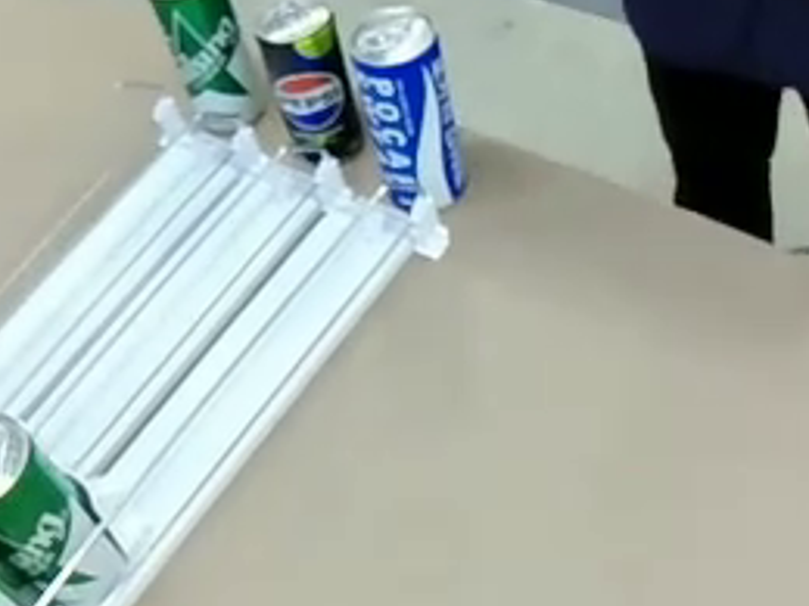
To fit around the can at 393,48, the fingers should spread 2.0 in.
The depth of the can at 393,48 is 24.5 in.
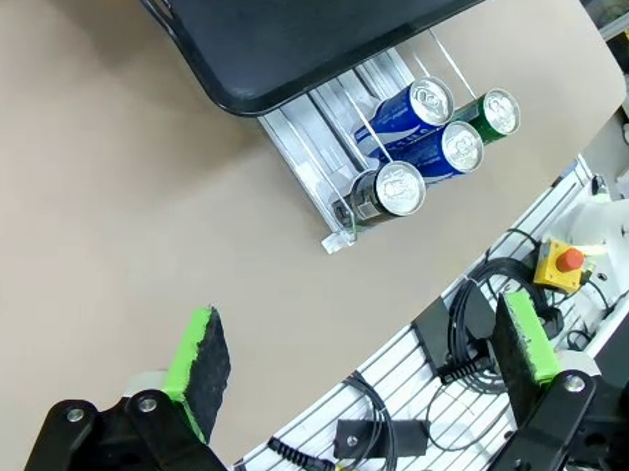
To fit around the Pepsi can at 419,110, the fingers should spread 1.9 in.
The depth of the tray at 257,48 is 16.3 in.
